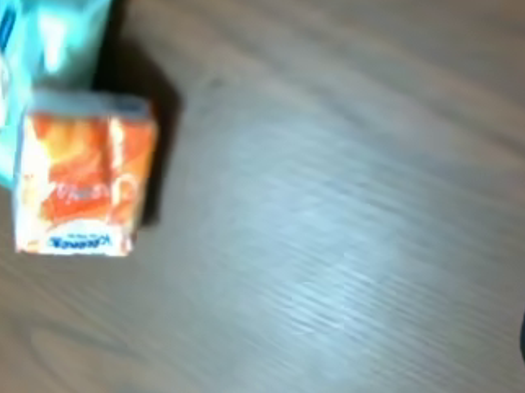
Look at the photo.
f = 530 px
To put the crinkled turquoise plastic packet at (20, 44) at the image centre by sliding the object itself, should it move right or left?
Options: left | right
right
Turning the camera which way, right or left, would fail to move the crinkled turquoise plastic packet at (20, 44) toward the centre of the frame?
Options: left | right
right
